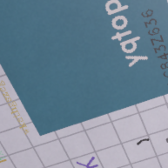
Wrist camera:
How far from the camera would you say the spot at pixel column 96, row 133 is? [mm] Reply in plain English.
The spot at pixel column 96, row 133 is at a depth of 419 millimeters.
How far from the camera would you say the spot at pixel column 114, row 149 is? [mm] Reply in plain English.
The spot at pixel column 114, row 149 is at a depth of 428 millimeters.
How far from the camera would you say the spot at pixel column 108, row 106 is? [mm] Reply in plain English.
The spot at pixel column 108, row 106 is at a depth of 403 millimeters.
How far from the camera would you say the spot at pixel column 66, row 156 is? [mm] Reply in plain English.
The spot at pixel column 66, row 156 is at a depth of 434 millimeters.
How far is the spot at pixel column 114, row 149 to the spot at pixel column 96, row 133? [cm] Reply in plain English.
The direct distance between the spot at pixel column 114, row 149 and the spot at pixel column 96, row 133 works out to 2.7 centimeters.
